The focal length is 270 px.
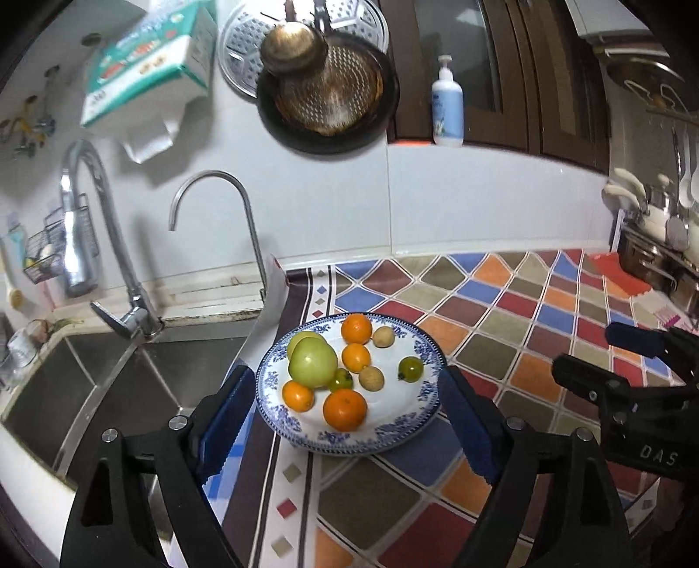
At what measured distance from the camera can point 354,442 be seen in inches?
8.45

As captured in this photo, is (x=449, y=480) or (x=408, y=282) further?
(x=408, y=282)

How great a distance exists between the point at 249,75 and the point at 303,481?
1.817 ft

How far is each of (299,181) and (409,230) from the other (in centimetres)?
21.8

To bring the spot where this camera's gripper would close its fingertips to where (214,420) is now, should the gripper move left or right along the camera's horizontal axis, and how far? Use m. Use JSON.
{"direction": "left", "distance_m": 0.043}

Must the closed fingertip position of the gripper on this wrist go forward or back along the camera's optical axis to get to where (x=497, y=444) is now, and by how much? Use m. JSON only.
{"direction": "back", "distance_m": 0.068}

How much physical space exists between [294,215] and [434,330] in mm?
301

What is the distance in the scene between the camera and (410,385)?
27.5cm

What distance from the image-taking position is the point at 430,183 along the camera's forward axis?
436 millimetres

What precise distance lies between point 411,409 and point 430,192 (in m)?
0.374

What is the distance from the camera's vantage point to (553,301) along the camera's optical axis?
38.4 cm

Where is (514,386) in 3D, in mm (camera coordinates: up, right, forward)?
(-102, 192, 252)

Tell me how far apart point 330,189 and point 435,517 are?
467mm

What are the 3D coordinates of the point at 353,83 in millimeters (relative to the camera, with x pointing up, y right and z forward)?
(317, 11, 306)

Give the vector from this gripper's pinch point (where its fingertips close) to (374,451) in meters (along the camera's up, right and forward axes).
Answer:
(-0.097, 0.024, 0.072)

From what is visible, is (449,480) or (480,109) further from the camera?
(480,109)

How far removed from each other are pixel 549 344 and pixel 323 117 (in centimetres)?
46.6

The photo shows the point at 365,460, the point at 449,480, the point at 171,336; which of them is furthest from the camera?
the point at 171,336

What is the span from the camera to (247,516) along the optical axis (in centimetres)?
16.1

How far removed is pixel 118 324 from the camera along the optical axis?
0.341m

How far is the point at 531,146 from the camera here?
451 millimetres

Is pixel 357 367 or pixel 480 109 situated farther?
pixel 480 109

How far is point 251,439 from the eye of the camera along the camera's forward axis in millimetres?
239

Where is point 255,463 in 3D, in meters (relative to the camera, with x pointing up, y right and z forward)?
(-0.160, -0.088, 0.213)

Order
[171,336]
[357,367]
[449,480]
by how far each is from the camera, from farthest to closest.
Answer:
1. [171,336]
2. [357,367]
3. [449,480]

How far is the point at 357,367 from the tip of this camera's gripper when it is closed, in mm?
164

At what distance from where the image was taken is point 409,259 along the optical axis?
1.571 ft
